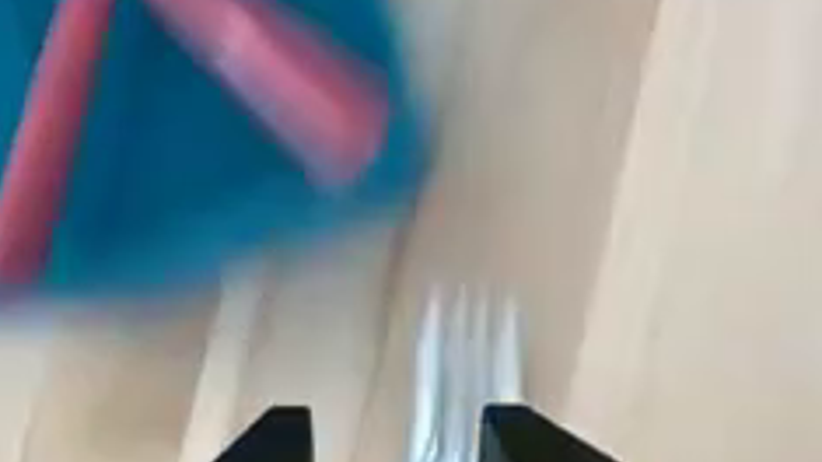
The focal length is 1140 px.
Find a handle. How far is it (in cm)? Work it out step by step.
Location: (295, 78)
Opposite edges: (221, 79), (290, 14)
Size in pixels = sqrt((290 - 221)^2 + (79 - 14)^2) = 95 px
True size: about 2.3 cm
Distance = focal length * true size / size in pixels = 1140 * 2.3 / 95 = 27.6 cm
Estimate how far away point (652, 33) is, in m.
0.277
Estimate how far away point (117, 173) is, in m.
0.320
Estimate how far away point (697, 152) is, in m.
0.268
